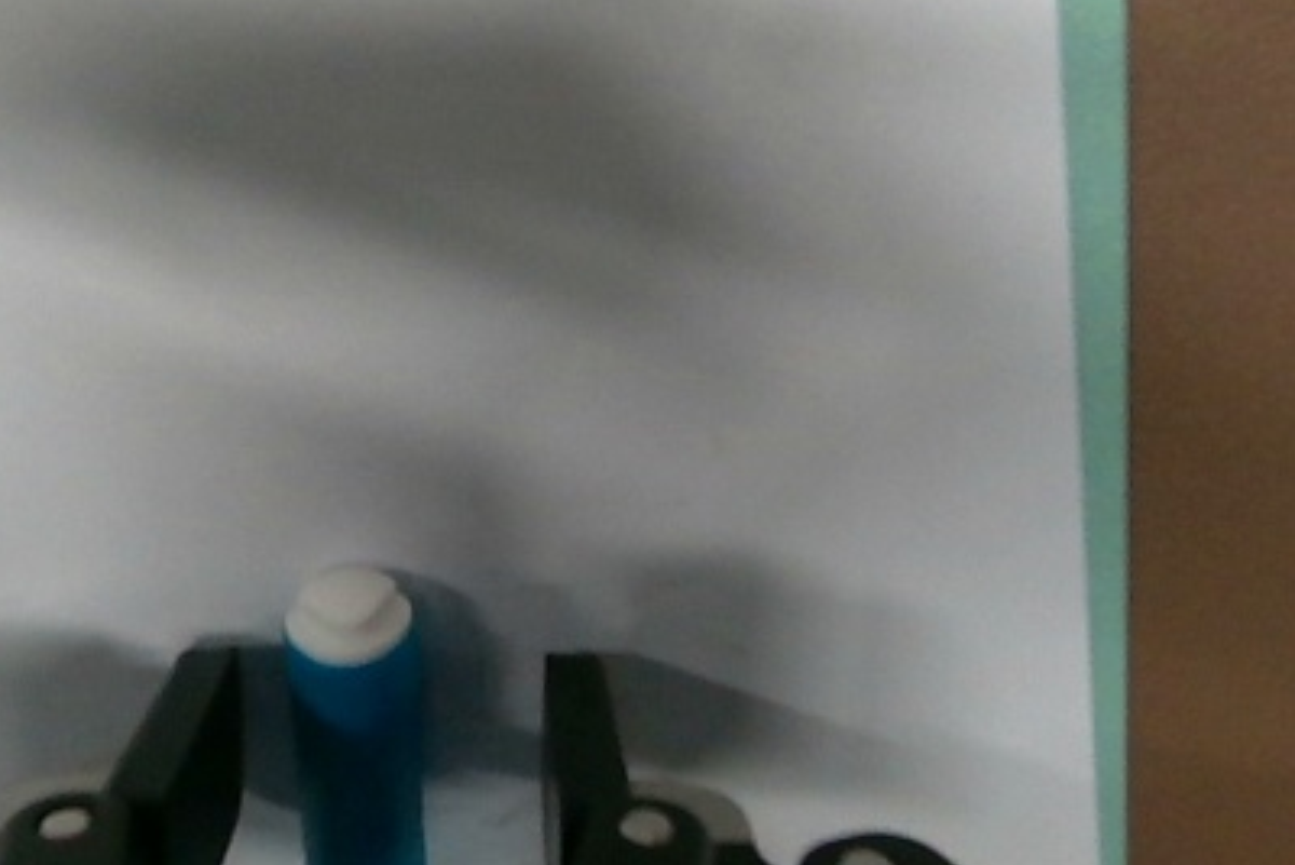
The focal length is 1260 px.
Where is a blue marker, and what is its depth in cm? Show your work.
Position in the image: (357, 821)
Endpoints: (302, 815), (421, 803)
Span in pixels = sqrt((421 - 302)^2 + (815 - 803)^2) = 120 px
Actual span: about 1.5 cm
Depth = focal length * actual span / span in pixels = 1260 * 1.5 / 120 = 15.8 cm
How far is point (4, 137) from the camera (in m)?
0.143
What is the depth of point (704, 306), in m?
0.148
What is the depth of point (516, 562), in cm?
15.7
